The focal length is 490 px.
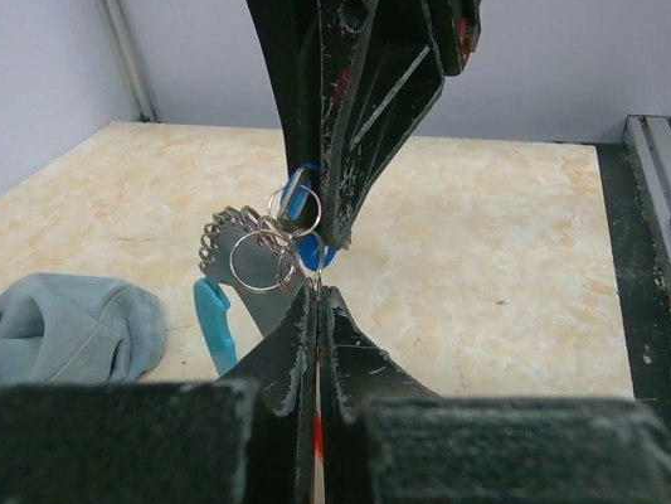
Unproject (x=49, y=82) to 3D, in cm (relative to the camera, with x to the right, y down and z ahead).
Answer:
(-40.3, -23.9, 66.6)

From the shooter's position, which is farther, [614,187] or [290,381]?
[614,187]

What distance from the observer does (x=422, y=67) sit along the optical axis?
18.1 cm

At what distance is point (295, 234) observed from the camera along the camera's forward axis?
0.165 m

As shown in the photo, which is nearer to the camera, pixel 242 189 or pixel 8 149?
pixel 242 189

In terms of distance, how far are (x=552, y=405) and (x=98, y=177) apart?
688mm

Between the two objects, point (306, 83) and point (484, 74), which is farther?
point (484, 74)

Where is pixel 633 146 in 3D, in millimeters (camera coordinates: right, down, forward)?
(342, -121, 568)

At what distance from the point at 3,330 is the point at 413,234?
1.167 feet

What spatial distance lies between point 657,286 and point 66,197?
2.079ft

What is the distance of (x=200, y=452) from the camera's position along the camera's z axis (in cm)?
3.2

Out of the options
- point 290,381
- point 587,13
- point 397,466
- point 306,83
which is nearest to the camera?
point 397,466

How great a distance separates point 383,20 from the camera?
163mm

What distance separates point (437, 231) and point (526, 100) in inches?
11.11

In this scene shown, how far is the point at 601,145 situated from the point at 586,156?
5.8 cm

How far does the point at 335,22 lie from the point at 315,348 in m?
0.093

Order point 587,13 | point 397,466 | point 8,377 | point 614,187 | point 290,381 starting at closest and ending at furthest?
point 397,466 < point 290,381 < point 8,377 < point 614,187 < point 587,13

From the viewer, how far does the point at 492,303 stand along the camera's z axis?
39.3 centimetres

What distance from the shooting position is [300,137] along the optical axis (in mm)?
162

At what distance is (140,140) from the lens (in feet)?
2.339

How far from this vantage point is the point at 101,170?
64.4 centimetres

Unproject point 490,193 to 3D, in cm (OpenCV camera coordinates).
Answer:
(16.1, -6.1, 51.6)

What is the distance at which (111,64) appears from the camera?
0.764 metres
